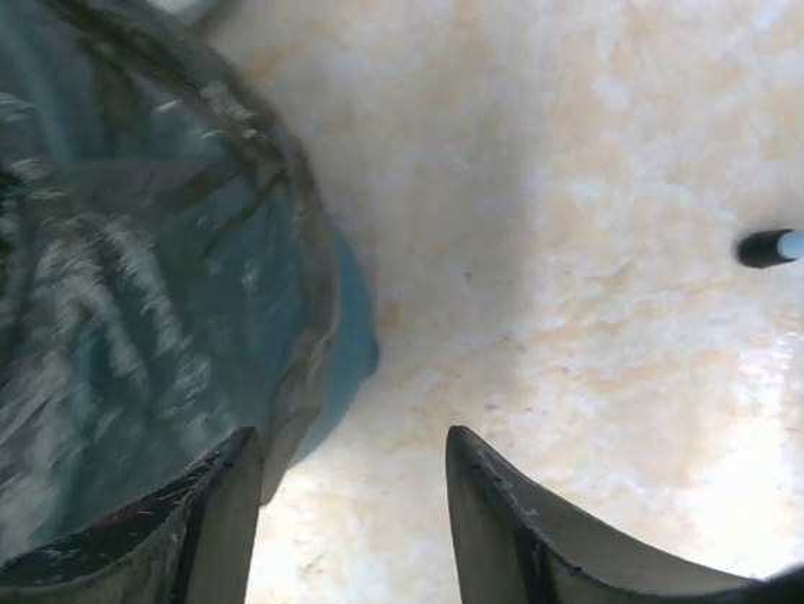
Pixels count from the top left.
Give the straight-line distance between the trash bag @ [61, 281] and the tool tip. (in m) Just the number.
0.08

